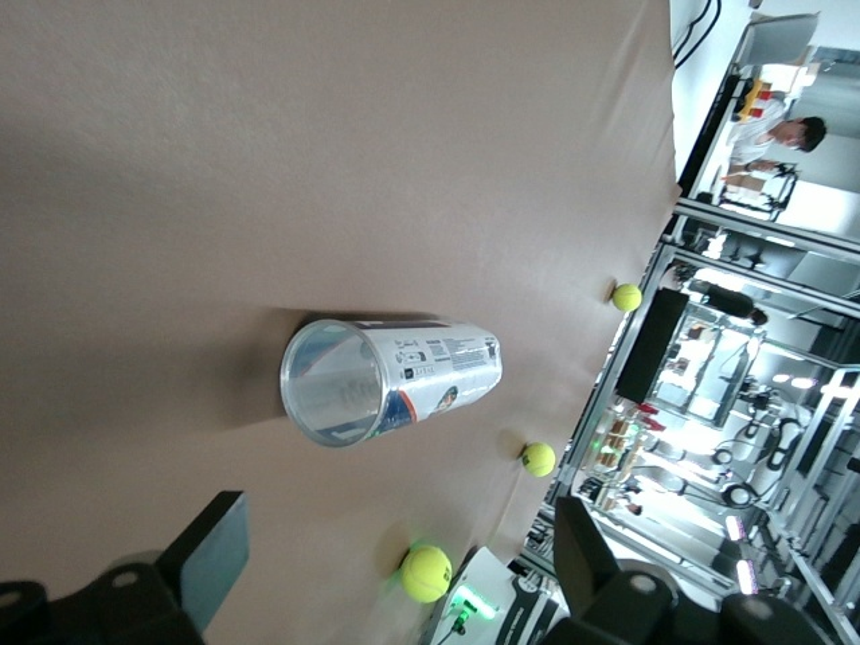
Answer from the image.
Could you check which is nearer to the camera, the can or the ball at pixel (x=425, y=570)? The can.
